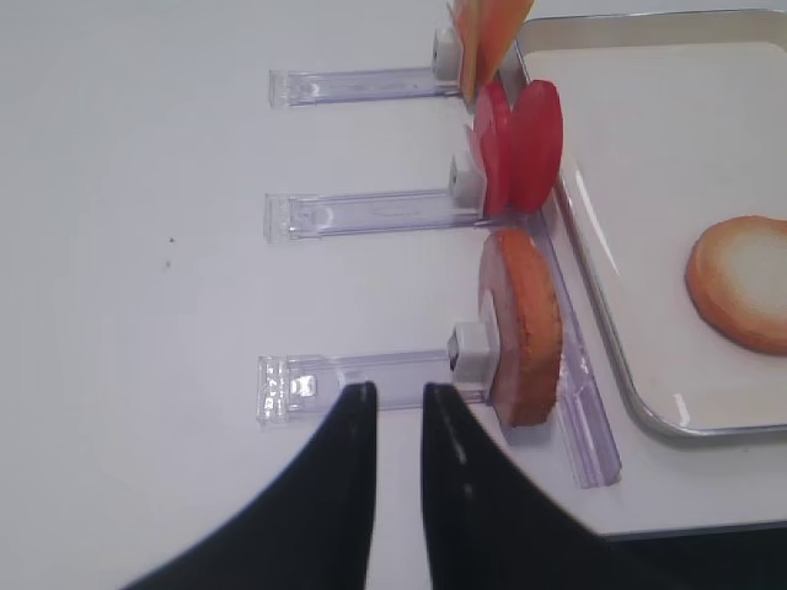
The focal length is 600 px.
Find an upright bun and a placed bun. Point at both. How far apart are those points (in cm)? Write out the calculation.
Upright bun: at (522, 325), depth ≈ 25.5 cm
Placed bun: at (745, 282), depth ≈ 34.5 cm
Offset in the image plane ≈ 14.6 cm
Depth offset = 34.5 - 25.5 = 9.0 cm
Total distance = √(offset in the image plane² + depth offset²) = √(14.6² + 9.0²) = 17.2 cm
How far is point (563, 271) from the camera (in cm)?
37.3
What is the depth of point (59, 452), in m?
0.318
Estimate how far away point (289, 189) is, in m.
0.404
